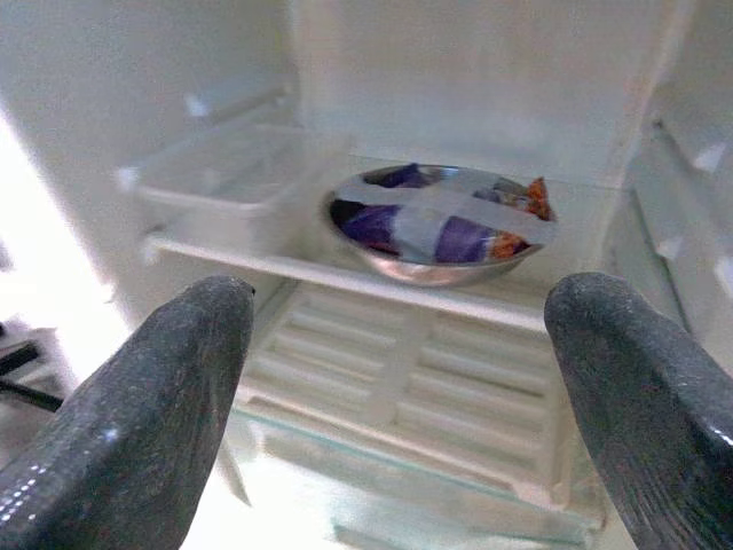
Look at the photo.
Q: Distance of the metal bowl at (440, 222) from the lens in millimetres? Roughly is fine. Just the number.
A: 318
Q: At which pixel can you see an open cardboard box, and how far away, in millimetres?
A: Open cardboard box not found.
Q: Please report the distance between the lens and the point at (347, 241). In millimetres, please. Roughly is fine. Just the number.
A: 311
